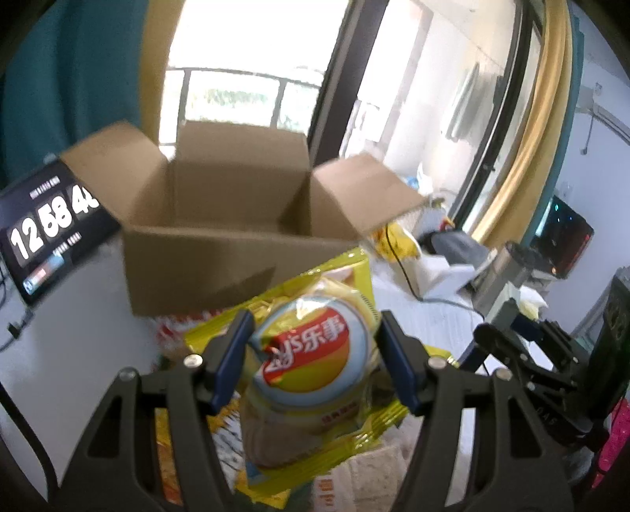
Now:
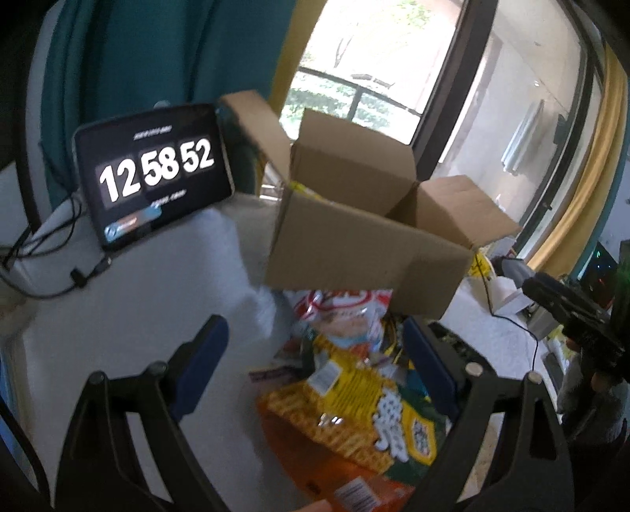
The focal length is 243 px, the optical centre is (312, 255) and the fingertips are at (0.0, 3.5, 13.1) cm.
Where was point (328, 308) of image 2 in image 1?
[181, 333]
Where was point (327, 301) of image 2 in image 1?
[183, 324]
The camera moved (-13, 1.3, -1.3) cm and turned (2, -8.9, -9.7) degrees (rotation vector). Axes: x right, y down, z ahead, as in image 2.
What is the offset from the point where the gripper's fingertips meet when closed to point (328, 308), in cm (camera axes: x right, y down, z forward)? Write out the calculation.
Same point in image 1: (181, 333)
Lens distortion: too large to triangulate
Depth ≈ 22.3 cm
Right of the camera = (x - centre x) · depth / focal length = (328 - 312) · 22.3 / 243 = 1.5 cm
Down from the camera = (y - centre y) · depth / focal length = (308 - 255) · 22.3 / 243 = 4.9 cm
From the fingertips = (right, down, depth) - fingertips = (1.5, 4.9, 22.3) - (0.0, 3.5, 13.1) = (1.5, 1.4, 9.2) cm
Between the fingers? no
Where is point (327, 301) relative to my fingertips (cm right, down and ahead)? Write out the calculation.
Same point in image 1: (183, 324)
Lens distortion: too large to triangulate
Depth ≈ 23.0 cm
Right of the camera = (x - centre x) · depth / focal length = (327 - 312) · 23.0 / 243 = 1.4 cm
Down from the camera = (y - centre y) · depth / focal length = (301 - 255) · 23.0 / 243 = 4.4 cm
From the fingertips = (right, down, depth) - fingertips = (1.4, 4.4, 23.0) - (0.0, 3.5, 13.1) = (1.4, 0.9, 9.9) cm
Between the fingers? no
